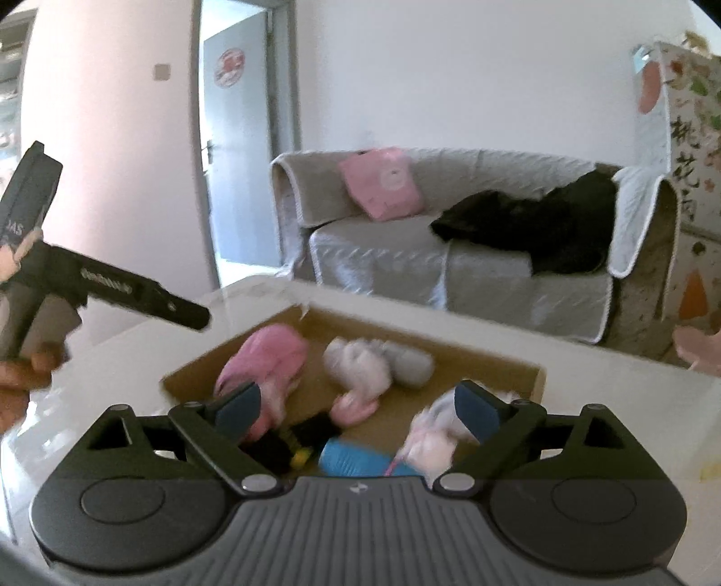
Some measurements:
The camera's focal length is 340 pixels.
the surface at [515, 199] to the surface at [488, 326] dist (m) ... 0.830
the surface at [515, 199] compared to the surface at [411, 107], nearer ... surface at [515, 199]
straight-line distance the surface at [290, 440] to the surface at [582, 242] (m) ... 1.035
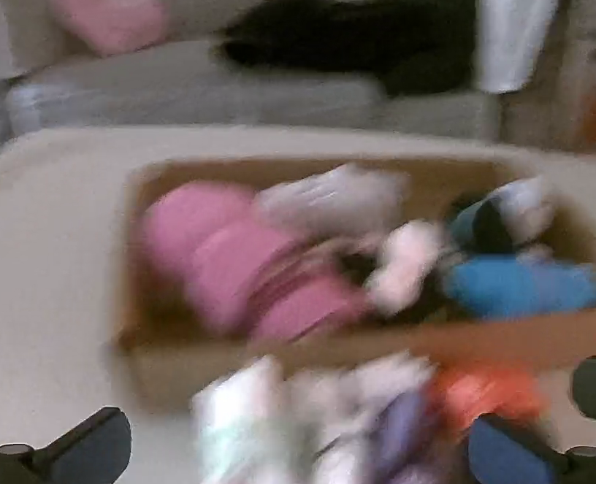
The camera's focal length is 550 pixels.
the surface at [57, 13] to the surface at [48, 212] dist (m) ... 1.225
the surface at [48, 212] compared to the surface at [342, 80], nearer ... surface at [48, 212]
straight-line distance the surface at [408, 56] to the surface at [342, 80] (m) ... 0.179
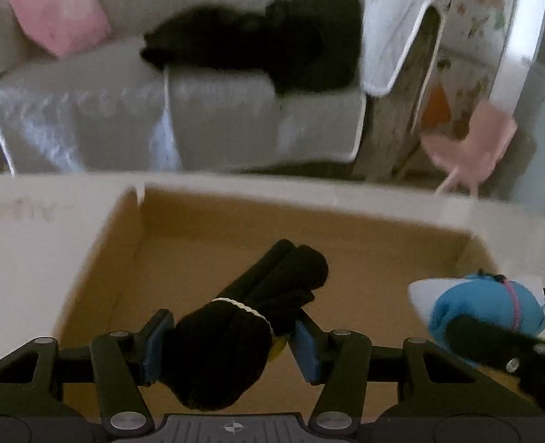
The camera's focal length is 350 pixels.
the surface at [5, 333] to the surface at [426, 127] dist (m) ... 1.486
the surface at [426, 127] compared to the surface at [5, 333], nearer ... surface at [5, 333]
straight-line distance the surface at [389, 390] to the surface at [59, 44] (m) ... 1.330
